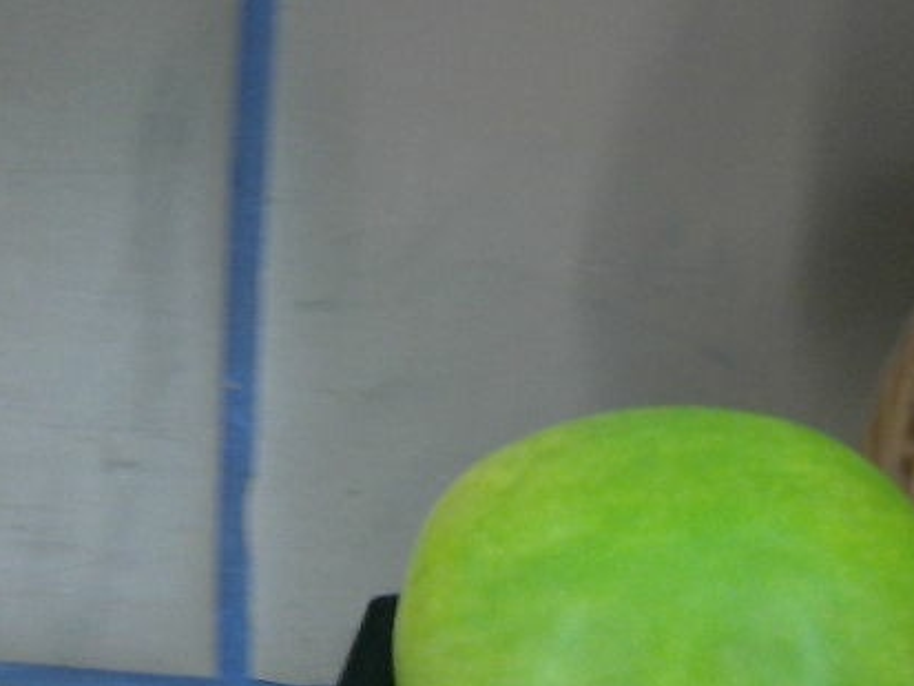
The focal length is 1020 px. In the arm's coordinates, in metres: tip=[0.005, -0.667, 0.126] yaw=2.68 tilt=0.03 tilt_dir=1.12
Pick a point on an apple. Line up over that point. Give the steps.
Apple: pixel (662, 600)
Where the gripper would land: (678, 640)
Error right in the image ≈ -0.003 m
Error up in the image ≈ 0.010 m
Image right, in the arm's axes = (cos(yaw), sin(yaw)) = (cos(2.68), sin(2.68)) = (-0.895, 0.445)
Image up, in the arm's axes = (-sin(yaw), cos(yaw)) = (-0.445, -0.895)
Move = error right × image right + error up × image up = -0.003 × (-0.895, 0.445) + 0.010 × (-0.445, -0.895) = (-0.002, -0.010) m
New position = tip + move = (0.005, -0.667) + (-0.002, -0.010) = (0.003, -0.677) m
Length of the move = √((-0.002)² + (-0.010)²) = 0.010 m
Already lined up (within 0.02 m)? 0.010 < 0.02, so yes
